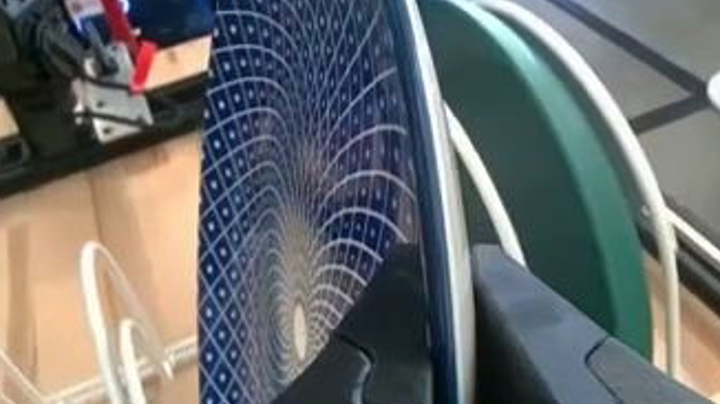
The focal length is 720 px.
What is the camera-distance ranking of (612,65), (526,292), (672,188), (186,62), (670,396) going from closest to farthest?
(670,396) < (526,292) < (186,62) < (672,188) < (612,65)

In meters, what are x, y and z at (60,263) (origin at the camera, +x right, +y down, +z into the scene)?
(-0.234, 0.047, 0.586)

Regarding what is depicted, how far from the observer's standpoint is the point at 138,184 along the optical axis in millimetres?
651

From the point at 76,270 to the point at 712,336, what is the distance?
460 mm

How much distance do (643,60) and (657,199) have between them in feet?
6.928

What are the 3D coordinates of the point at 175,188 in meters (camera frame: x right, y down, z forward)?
(-0.159, -0.013, 0.640)

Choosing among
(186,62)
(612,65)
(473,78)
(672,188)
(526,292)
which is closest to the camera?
(526,292)

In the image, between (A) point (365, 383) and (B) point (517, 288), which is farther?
(B) point (517, 288)

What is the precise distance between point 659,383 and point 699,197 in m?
1.796

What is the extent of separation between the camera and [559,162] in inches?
9.78

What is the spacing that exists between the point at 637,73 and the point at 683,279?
5.961 feet

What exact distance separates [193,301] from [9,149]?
0.284 meters

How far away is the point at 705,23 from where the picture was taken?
226.8 cm

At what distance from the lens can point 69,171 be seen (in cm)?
67.6

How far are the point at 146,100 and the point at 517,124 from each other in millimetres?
530

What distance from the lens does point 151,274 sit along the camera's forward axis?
561 mm

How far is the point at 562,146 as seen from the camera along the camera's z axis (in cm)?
24.7

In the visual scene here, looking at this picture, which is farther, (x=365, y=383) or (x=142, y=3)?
(x=142, y=3)

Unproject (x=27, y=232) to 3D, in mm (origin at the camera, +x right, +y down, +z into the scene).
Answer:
(-277, 25, 623)

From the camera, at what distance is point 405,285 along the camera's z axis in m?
0.090

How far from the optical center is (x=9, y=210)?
25.69 inches

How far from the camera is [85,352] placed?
0.513 meters
